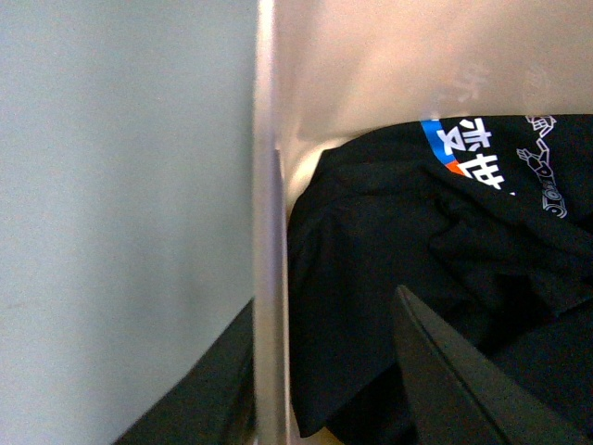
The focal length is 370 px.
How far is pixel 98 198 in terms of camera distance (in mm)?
301

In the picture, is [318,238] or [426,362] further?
[318,238]

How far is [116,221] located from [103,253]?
1.09 inches

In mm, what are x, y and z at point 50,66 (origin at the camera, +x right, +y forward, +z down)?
(-212, 316, -139)

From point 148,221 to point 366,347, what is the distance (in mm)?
258

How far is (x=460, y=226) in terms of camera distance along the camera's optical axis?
0.810 feet

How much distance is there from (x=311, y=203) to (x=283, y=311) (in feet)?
0.572

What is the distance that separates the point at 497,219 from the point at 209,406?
0.803ft

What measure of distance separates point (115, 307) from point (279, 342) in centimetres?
25.7

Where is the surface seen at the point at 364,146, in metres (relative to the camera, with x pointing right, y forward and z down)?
(0.048, 0.262, -0.057)

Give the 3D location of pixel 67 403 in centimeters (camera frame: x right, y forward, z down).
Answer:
(-17.3, 27.6, 13.3)

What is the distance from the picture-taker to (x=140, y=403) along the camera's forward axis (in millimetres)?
280

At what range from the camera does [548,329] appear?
228 millimetres

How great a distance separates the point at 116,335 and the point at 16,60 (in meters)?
0.249

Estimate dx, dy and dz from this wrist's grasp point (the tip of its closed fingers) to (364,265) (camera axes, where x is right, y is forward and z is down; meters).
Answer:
(0.034, 0.137, 0.006)

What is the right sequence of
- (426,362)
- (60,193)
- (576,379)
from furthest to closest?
1. (60,193)
2. (576,379)
3. (426,362)

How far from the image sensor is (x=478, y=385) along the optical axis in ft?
0.222

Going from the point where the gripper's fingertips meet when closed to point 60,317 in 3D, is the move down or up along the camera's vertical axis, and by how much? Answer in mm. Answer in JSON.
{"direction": "down", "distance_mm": 51}

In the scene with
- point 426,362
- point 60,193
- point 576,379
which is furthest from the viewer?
point 60,193

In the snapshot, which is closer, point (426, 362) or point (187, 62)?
point (426, 362)

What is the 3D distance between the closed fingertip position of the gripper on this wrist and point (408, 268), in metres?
0.154

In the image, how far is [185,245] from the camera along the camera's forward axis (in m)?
0.299

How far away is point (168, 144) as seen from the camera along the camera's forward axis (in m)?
0.311

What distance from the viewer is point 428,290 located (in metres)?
0.239

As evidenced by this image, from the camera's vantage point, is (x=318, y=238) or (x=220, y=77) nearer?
(x=318, y=238)

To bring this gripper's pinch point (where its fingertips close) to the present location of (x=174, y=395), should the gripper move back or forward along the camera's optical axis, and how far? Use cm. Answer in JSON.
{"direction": "back", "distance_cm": 3.8}

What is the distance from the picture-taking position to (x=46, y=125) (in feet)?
1.010
